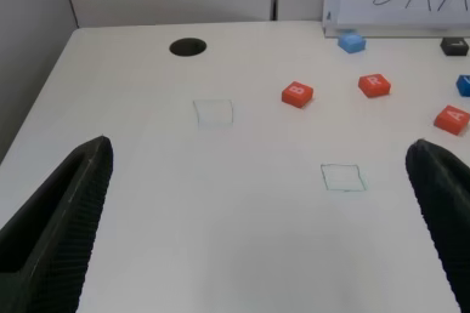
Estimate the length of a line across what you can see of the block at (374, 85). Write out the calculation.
Physical span ≈ 3.6 cm
Endpoints: (360, 88), (389, 83)
Span in pixels = sqrt((389 - 360)^2 + (88 - 83)^2) = 29 px
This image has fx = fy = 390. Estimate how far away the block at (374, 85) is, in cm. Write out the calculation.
Distance from the camera = focal length * physical span / span in pixels = 390 * 3.6 / 29 = 48.4 cm
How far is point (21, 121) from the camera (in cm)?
62.7
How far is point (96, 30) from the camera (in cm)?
67.2
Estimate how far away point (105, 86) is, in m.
0.552
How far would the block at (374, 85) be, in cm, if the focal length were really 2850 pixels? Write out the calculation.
Distance from the camera = focal length * physical span / span in pixels = 2850 * 3.6 / 29 = 353.8 cm
